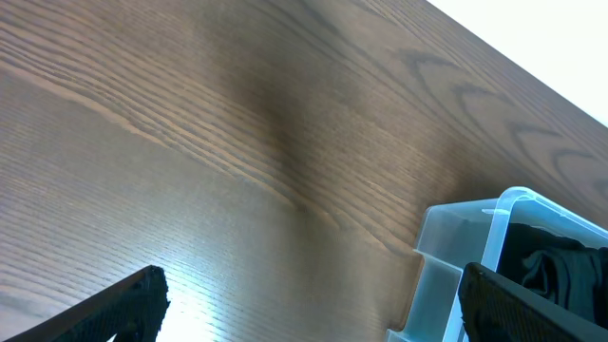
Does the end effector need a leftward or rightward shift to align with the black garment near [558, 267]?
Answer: It's right for the black garment near [558, 267].
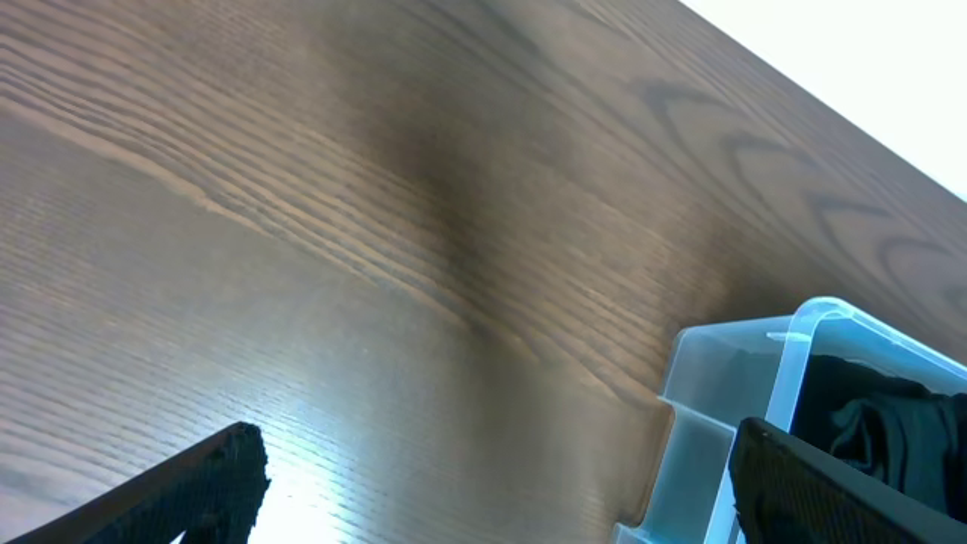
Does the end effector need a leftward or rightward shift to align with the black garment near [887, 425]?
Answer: It's right for the black garment near [887, 425].
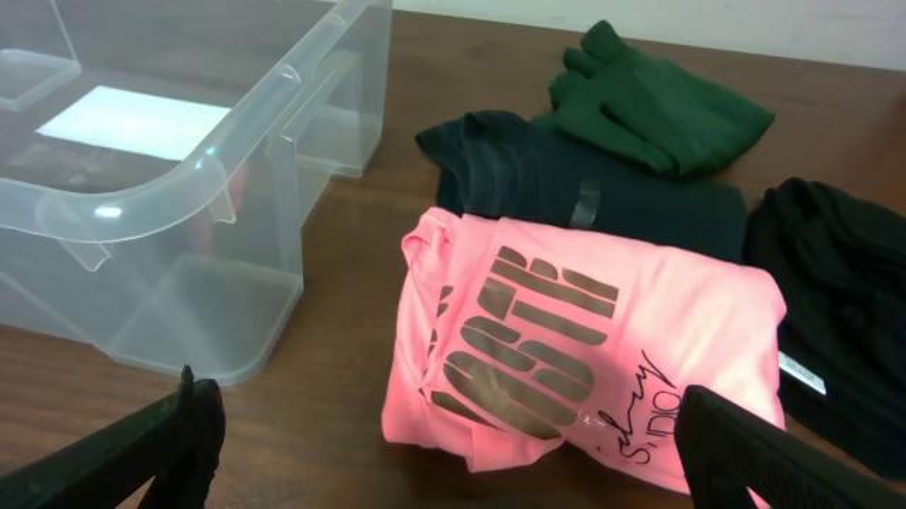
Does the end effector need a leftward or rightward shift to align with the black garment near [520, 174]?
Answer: It's right for the black garment near [520, 174].
